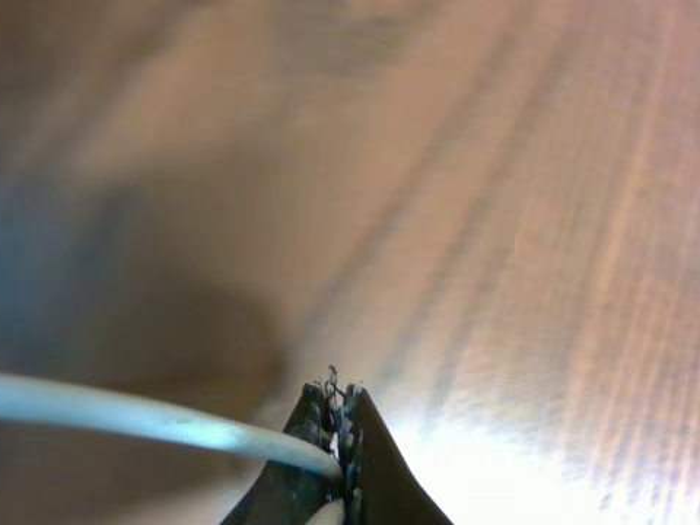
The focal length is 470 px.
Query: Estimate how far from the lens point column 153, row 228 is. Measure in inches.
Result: 4.5
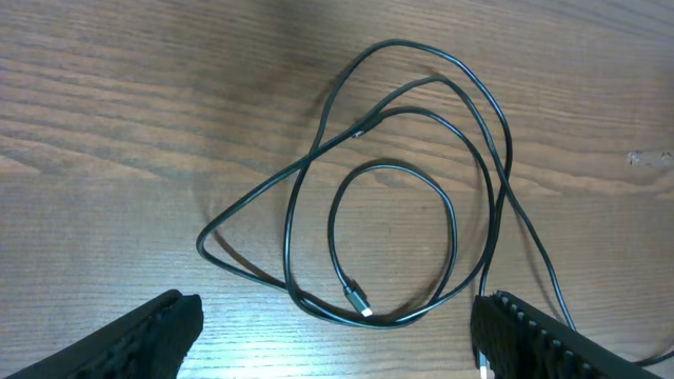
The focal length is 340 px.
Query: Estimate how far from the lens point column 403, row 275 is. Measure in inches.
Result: 11.7
